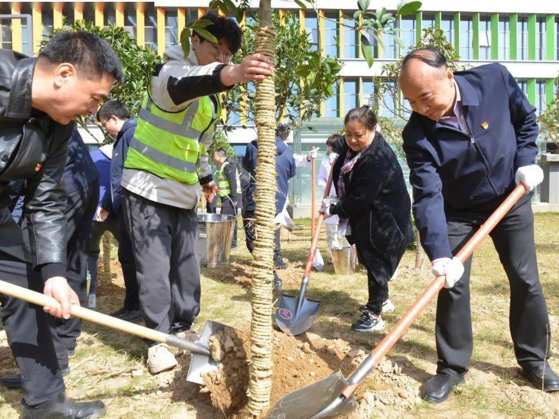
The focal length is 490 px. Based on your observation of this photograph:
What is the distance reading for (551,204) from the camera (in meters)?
17.6

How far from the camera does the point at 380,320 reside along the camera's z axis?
4132mm

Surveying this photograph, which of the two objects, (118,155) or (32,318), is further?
(118,155)

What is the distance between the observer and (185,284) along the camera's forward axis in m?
3.37

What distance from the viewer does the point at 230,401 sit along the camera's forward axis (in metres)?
2.61

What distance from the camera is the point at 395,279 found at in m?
6.08

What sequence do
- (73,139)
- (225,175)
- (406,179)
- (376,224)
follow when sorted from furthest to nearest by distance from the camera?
(406,179)
(225,175)
(376,224)
(73,139)

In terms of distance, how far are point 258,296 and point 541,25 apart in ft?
99.3

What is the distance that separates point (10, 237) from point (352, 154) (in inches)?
114

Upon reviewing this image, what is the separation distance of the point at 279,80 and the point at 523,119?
4400 mm

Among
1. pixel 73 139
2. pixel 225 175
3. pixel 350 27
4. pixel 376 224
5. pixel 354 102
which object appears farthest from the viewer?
pixel 354 102

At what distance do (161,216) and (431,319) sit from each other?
2.59 metres

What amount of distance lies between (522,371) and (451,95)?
5.94 feet

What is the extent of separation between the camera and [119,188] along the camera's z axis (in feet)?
14.6

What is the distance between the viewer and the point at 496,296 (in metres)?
5.07

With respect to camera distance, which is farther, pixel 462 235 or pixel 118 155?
pixel 118 155

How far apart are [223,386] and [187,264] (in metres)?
0.97

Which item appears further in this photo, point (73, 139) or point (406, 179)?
point (406, 179)

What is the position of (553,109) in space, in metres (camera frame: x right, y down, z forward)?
(4.40, -1.60, 7.70)

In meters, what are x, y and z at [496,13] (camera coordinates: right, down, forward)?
(11.72, -10.59, 26.01)

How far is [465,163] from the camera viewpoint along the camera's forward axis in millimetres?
2797

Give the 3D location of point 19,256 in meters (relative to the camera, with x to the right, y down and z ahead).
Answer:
(-1.32, 0.24, 2.51)

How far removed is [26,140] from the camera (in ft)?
7.19
